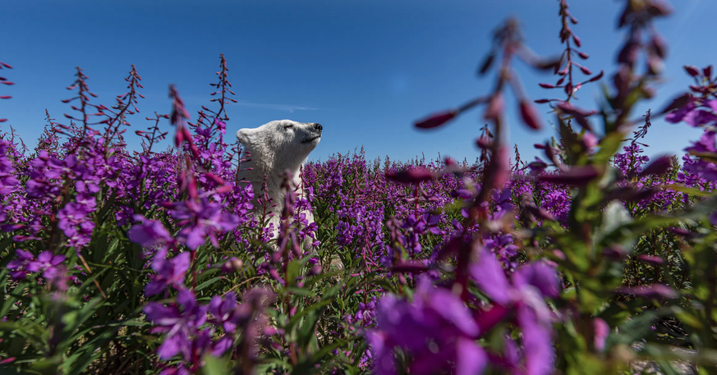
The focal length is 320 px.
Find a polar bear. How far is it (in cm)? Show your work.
Location: (278, 159)
Edges: (274, 235), (287, 120)
Size in the image = sqrt((287 - 274)^2 + (235 - 120)^2) = 116 px
Actual size ≈ 65.0 cm
Depth = focal length * actual size / size in the image = 320 * 65.0 / 116 = 179.3 cm
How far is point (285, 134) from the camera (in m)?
1.834
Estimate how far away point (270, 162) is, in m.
1.745
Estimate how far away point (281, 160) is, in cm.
178.5
